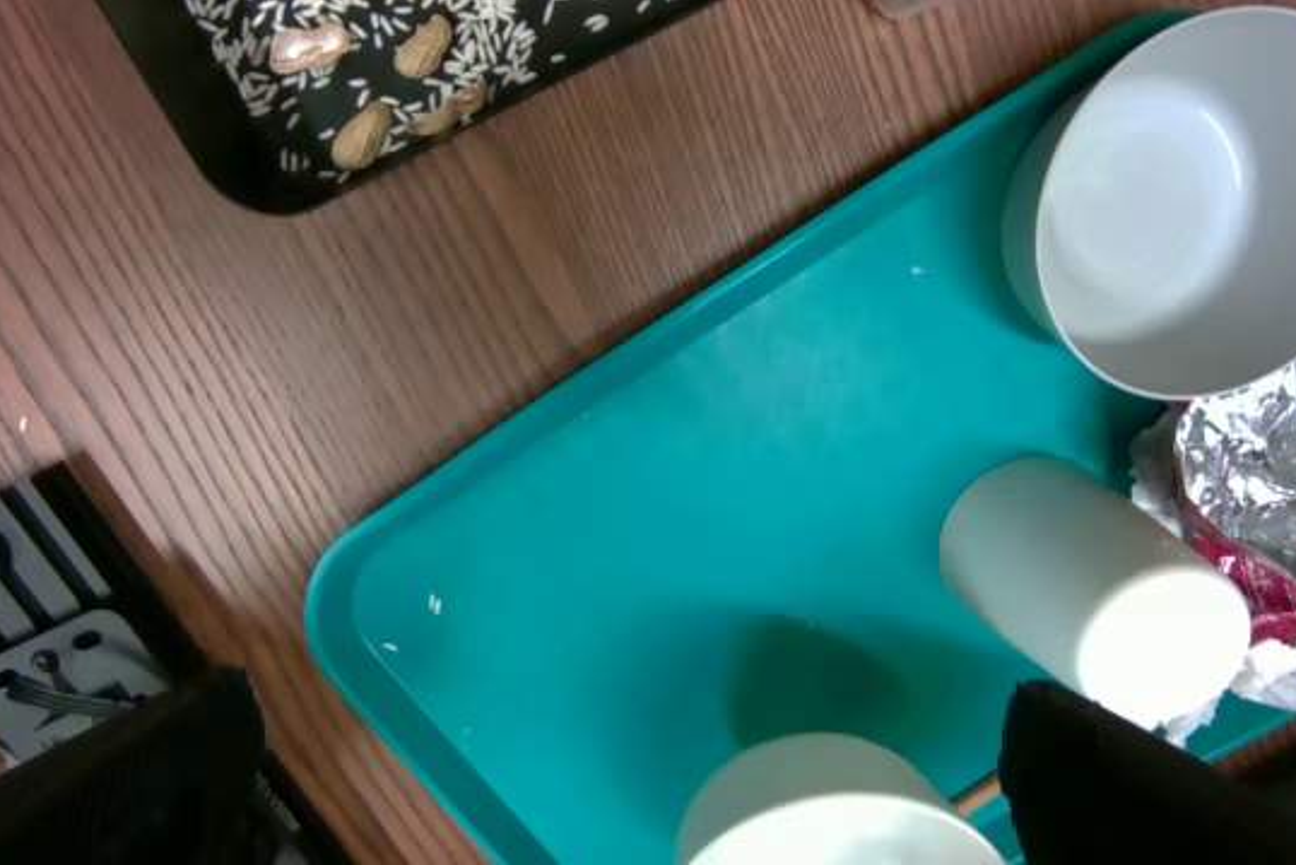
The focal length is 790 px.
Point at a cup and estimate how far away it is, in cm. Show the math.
Pixel: (1077, 577)
Edges: (1040, 664), (1147, 518)
Size in the image = sqrt((1147 - 1040)^2 + (664 - 518)^2) = 181 px
Actual size: about 6.1 cm
Distance = focal length * actual size / size in the image = 790 * 6.1 / 181 = 26.6 cm
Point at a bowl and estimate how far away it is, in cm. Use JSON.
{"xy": [1205, 193], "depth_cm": 28.7}
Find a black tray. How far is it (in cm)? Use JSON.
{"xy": [242, 143], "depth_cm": 25.8}
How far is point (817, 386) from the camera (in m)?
0.303
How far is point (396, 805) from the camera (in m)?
0.346
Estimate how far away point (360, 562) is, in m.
0.308
